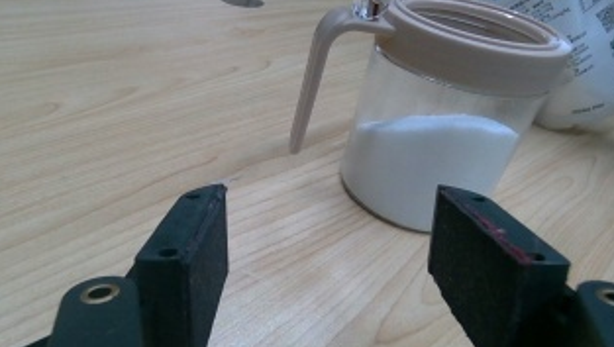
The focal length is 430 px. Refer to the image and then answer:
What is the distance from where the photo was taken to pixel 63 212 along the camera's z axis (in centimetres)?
17.7

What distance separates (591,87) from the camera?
0.311 meters

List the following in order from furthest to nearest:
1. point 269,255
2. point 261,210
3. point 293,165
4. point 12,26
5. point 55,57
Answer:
1. point 12,26
2. point 55,57
3. point 293,165
4. point 261,210
5. point 269,255

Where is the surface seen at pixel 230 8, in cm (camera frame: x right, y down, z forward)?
(-8.1, -17.5, 45.5)

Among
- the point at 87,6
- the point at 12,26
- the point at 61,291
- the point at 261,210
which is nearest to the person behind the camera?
the point at 61,291

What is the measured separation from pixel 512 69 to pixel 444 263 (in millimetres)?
99

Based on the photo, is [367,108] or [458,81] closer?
[458,81]

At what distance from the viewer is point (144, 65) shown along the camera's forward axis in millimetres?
307

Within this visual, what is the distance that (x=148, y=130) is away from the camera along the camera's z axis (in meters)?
0.240

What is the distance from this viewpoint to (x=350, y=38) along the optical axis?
0.443m

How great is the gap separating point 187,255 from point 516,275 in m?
0.055

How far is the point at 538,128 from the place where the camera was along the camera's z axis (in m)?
0.340

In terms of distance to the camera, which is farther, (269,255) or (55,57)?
(55,57)

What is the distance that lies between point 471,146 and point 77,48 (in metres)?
0.284

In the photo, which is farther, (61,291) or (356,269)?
(356,269)

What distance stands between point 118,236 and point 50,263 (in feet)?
0.089

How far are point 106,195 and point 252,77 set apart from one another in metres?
0.164

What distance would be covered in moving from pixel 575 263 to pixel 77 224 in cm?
23.3

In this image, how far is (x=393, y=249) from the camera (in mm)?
197

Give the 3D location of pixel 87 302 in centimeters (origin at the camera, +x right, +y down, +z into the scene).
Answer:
(-3.3, 1.9, 6.1)

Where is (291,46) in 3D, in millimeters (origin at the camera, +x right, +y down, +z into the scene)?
(-15, -117, 395)

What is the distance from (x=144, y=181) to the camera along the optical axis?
0.204 m

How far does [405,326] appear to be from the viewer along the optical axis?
0.534 ft
